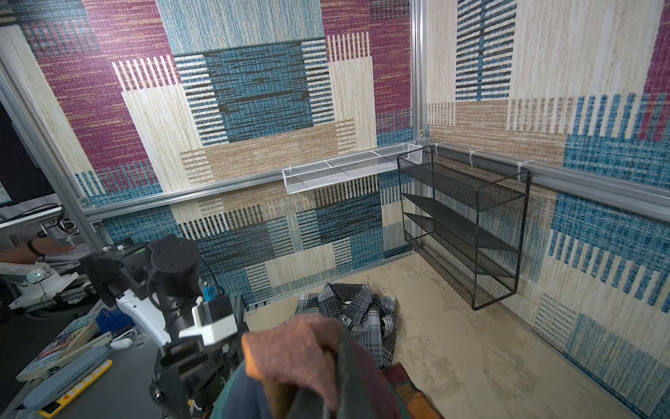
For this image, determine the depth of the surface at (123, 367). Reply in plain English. Maybe 66cm.
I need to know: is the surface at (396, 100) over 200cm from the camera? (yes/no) no
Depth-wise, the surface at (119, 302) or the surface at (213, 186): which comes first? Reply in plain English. The surface at (119, 302), by the look of it.
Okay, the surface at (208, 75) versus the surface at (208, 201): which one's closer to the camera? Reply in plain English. The surface at (208, 75), I think.
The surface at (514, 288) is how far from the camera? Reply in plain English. Somewhere near 57cm.
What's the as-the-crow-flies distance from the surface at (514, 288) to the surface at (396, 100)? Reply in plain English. Just about 60cm.
